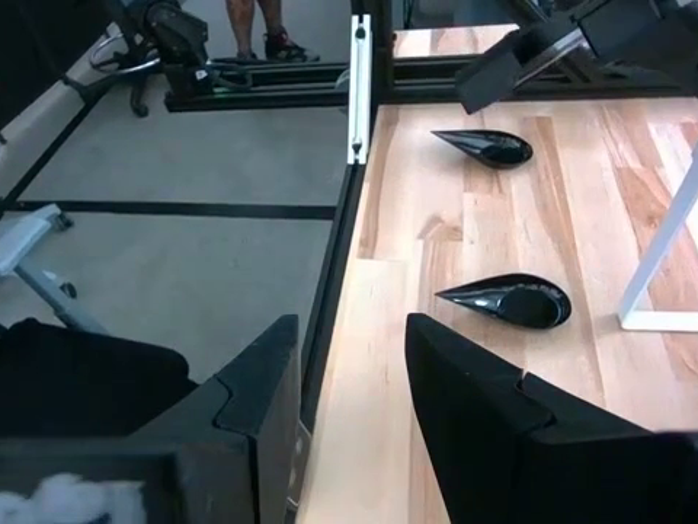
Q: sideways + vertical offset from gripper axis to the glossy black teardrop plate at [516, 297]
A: right by 0.132 m / down by 0.091 m
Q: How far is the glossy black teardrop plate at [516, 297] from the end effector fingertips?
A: ~0.270 m
